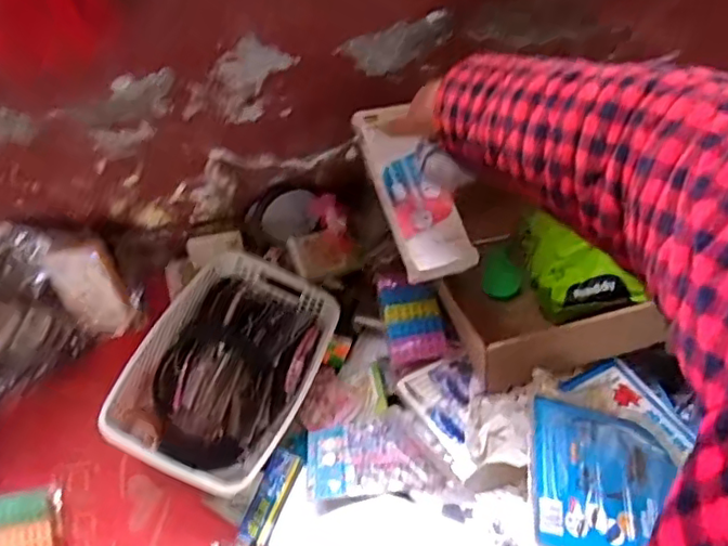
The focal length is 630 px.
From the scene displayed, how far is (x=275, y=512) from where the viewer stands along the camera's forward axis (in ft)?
2.443

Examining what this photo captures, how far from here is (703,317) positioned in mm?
247

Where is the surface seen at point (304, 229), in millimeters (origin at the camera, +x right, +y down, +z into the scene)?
(-94, -70, 999)

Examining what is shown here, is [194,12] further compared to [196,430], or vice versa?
[196,430]

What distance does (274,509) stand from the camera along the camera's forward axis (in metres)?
0.755

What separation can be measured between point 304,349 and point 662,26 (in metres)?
0.700

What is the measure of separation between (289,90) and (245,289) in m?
0.284

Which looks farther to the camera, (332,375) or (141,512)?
(332,375)

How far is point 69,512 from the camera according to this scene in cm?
78.5

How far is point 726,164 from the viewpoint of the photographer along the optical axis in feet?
0.879

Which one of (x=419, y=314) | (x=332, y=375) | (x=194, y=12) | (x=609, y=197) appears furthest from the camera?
(x=332, y=375)

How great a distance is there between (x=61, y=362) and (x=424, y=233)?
0.578 metres

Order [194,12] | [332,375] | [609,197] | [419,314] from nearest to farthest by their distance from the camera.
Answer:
[609,197]
[194,12]
[419,314]
[332,375]

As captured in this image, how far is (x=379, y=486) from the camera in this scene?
27.85 inches

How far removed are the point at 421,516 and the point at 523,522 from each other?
0.355 feet

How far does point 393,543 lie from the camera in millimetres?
674

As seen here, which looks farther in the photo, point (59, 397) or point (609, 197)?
point (59, 397)

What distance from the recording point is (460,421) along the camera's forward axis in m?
0.722

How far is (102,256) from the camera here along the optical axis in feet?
2.940

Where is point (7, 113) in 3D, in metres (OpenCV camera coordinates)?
(-0.445, -0.199, 0.786)

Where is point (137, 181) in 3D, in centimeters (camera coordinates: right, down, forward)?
(-32.8, -13.2, 91.2)

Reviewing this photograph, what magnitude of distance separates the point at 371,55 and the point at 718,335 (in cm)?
68.5

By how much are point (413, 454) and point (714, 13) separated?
2.496 ft
